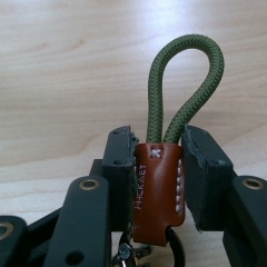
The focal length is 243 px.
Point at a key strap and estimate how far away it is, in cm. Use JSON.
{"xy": [156, 189], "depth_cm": 8.7}
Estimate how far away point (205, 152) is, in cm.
8.0
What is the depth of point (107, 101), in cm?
17.4
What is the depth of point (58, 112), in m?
0.17
